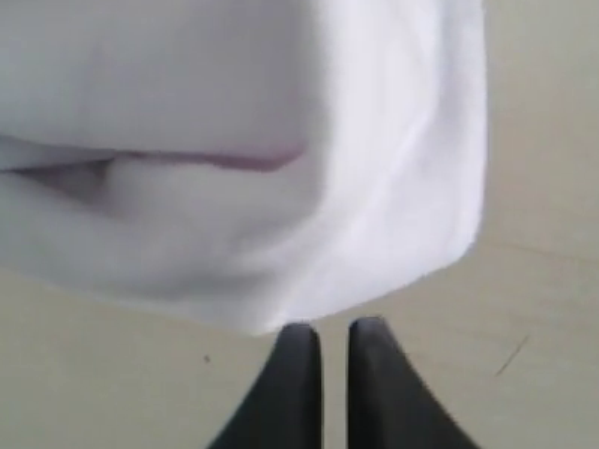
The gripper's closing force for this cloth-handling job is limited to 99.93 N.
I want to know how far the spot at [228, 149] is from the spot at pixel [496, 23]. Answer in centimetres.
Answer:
7.4 cm or so.
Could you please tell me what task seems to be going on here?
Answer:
The gripper seems to be handling or about to handle a piece of white fabric, perhaps to fold or move it.
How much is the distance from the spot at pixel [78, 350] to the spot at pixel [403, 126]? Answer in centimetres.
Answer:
It's about 11.3 cm.
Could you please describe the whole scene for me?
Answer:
A loosely folded white cloth fills much of the upper left of the view, with a pinkish shadow in one of its folds. It rests on a light beige surface that has a small dark spot and a short dark mark. Two dark gripper fingers reach in from the bottom, and the image is somewhat blurry.
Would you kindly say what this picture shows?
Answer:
It shows a soft white cloth lying in folds on a pale, wood-like surface, with the dark tips of a gripper at the bottom edge.
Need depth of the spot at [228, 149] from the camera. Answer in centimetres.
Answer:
I'd say 18.5 cm.
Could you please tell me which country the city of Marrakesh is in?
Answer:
Marrakesh is in Morocco.
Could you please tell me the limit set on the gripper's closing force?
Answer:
The gripper's closing force is limited to 99.93 N.
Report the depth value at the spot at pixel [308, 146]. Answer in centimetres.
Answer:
17.7 cm from the camera.
